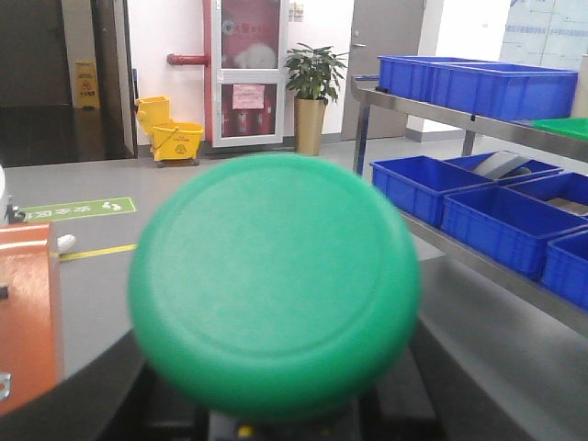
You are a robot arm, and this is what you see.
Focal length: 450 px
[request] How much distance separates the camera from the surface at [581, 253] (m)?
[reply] 1.557 m
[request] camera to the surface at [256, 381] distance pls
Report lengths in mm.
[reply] 66 mm
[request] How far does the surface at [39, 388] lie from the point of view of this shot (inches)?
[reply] 28.9 in
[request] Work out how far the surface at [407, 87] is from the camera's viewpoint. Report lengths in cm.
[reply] 196.7 cm
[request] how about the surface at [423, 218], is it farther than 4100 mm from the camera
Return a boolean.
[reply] False
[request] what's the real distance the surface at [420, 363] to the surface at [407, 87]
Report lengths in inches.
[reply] 79.5 in
